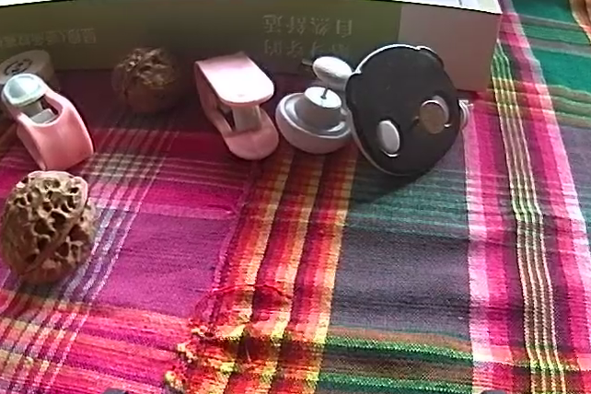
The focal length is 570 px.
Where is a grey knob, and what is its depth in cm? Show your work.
Position in the image: (313, 117)
Edge pixels: (301, 91), (326, 153)
Apparent size = √((326 − 301)² + (153 − 91)²) = 67 px
Physical size ≈ 2.2 cm
Depth = focal length × physical size ÷ apparent size = 570 × 2.2 ÷ 67 = 18.7 cm
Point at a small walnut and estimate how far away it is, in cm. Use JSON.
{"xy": [147, 80], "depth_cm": 18.8}
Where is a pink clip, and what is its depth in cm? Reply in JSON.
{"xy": [51, 121], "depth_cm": 17.0}
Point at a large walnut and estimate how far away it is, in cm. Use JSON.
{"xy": [46, 227], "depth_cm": 13.8}
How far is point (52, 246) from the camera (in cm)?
13.9
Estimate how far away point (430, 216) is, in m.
0.166
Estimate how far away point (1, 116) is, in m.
0.211
